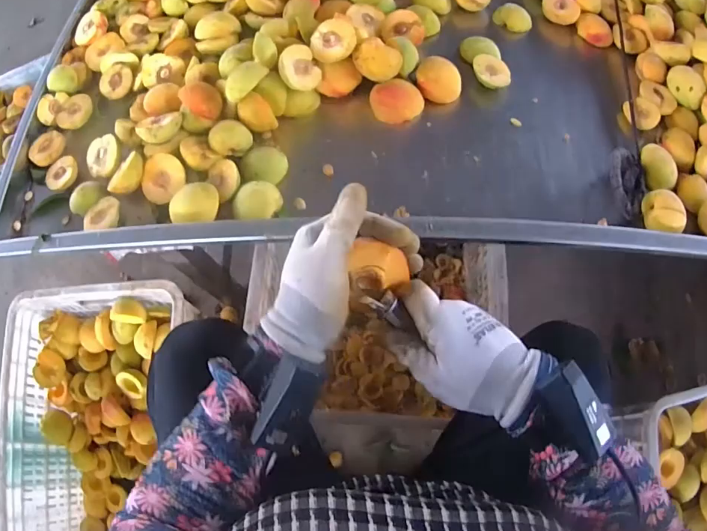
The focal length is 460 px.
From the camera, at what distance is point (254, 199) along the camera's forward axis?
1.647 feet

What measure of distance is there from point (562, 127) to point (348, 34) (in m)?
0.30

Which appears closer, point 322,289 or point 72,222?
point 322,289

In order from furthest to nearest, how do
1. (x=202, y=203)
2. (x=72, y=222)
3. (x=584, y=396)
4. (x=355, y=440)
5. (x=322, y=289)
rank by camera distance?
(x=355, y=440) → (x=72, y=222) → (x=202, y=203) → (x=322, y=289) → (x=584, y=396)

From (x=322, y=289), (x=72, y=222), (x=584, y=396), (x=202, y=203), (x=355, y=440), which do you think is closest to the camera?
(x=584, y=396)

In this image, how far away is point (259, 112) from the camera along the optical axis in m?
0.53

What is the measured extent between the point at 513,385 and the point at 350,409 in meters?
0.45

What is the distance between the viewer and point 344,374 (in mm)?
734

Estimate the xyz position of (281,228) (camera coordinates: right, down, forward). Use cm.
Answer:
(-7.4, -3.8, 47.1)

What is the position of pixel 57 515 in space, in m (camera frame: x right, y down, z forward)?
(-0.556, 0.463, 0.644)

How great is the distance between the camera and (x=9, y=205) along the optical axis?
0.54m

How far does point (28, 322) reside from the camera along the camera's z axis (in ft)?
2.19

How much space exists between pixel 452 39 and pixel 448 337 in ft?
1.85

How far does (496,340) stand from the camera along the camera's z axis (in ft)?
1.11

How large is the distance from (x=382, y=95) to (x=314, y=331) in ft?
1.14

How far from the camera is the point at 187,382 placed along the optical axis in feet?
1.43

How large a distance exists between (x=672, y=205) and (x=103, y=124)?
82.5 cm

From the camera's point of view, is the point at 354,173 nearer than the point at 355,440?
Yes

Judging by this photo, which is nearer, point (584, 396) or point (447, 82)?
point (584, 396)

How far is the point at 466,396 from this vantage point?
32.1 cm

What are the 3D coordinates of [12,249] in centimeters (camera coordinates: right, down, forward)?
(-45.0, -3.7, 49.4)

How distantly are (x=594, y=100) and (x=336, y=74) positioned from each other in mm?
370

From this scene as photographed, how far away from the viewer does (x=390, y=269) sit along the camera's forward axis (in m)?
0.36
